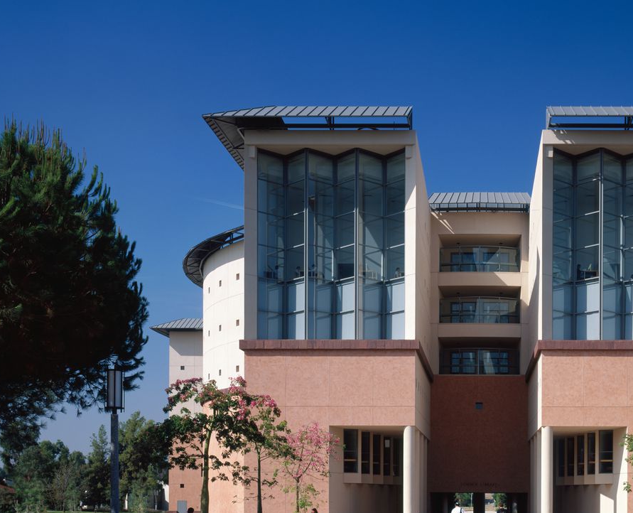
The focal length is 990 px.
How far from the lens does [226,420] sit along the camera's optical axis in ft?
134

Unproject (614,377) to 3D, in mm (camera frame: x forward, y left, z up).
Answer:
(45009, -13710, -5580)

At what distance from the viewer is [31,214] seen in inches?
1112

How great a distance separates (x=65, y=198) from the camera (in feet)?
95.6

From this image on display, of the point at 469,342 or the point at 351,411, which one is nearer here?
the point at 351,411

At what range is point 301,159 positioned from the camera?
48.1 metres

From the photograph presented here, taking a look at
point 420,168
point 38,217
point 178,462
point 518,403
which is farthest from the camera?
point 518,403

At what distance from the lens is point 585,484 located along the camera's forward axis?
1954 inches

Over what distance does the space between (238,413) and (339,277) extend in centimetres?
917

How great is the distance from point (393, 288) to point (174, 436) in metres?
12.6

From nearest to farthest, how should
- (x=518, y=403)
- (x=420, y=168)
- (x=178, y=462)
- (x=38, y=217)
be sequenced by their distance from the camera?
(x=38, y=217) → (x=178, y=462) → (x=420, y=168) → (x=518, y=403)

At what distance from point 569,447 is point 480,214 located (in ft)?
53.8

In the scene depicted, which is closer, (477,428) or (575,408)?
(575,408)

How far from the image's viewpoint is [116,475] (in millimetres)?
30145

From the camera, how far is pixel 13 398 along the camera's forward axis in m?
36.9

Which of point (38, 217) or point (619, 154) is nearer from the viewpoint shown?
point (38, 217)

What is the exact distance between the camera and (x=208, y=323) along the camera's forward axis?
73.6 meters

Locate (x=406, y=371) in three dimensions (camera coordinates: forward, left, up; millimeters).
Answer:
(45959, -4185, -5389)

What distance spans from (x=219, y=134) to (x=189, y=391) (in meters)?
13.9

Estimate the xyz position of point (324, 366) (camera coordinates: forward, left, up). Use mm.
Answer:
(46181, -374, -5133)

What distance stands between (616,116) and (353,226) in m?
13.3

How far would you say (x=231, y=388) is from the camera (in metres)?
42.5

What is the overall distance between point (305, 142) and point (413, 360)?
11.6 m
